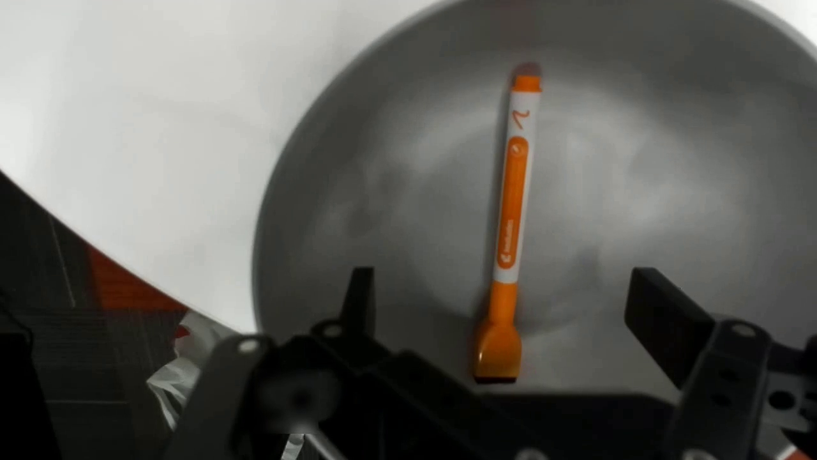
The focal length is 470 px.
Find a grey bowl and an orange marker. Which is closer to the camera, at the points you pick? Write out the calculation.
Grey bowl: pixel (319, 211), depth ≈ 14.3 cm
Orange marker: pixel (514, 198), depth ≈ 16.7 cm
Comparison: 14.3 < 16.7
Closer: grey bowl
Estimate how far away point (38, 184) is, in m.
0.185
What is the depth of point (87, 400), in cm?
115.0
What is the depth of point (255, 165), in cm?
18.3
